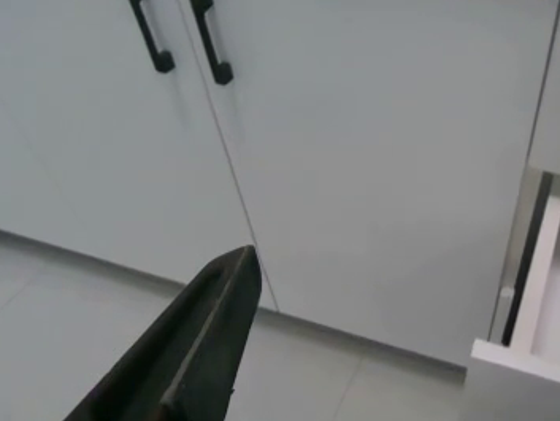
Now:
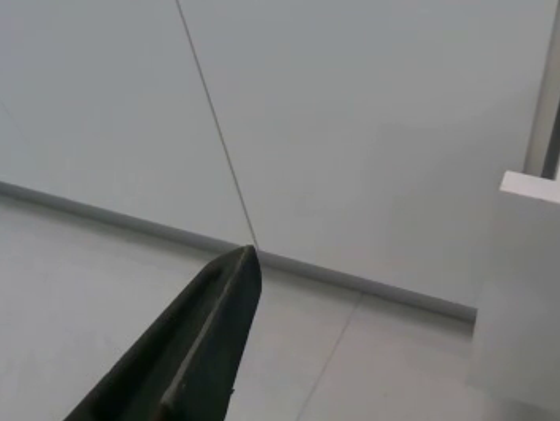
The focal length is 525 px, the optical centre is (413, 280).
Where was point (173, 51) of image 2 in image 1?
[214, 168]
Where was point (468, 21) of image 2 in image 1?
[457, 171]
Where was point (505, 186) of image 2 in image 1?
[476, 356]
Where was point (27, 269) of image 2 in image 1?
[72, 320]
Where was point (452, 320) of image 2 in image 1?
[447, 370]
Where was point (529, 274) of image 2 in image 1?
[495, 404]
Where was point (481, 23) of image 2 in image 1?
[467, 173]
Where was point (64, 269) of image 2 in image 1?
[104, 320]
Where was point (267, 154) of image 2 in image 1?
[289, 244]
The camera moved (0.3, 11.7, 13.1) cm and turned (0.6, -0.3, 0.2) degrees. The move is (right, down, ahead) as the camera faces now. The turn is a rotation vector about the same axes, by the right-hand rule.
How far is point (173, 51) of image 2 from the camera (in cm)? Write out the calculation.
Match in image 1: (214, 168)
Lens distortion: small
Corrected for the turn = (214, 168) rotated by (-0.6, 0.3, -0.2) degrees = (217, 175)
Disparity in y = 175 - 51 = 124 px
Pixels from centre = 175 - 280 = -105 px
Depth = (focal length * move down - pixels from centre * move ahead) / disparity = (525 * 11.7 - (-105) * 13.1) / 124 = (6142.5 - (-1375.5)) / 124 = 7518 / 124 = 60.6 cm
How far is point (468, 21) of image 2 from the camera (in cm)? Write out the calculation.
Match in image 1: (457, 171)
Lens distortion: small
Corrected for the turn = (457, 171) rotated by (-0.6, 0.3, -0.2) degrees = (459, 177)
Disparity in y = 177 - 21 = 156 px
Pixels from centre = 177 - 280 = -103 px
Depth = (focal length * move down - pixels from centre * move ahead) / disparity = (525 * 11.7 - (-103) * 13.1) / 156 = (6142.5 - (-1349.3)) / 156 = 7491.8 / 156 = 48.0 cm
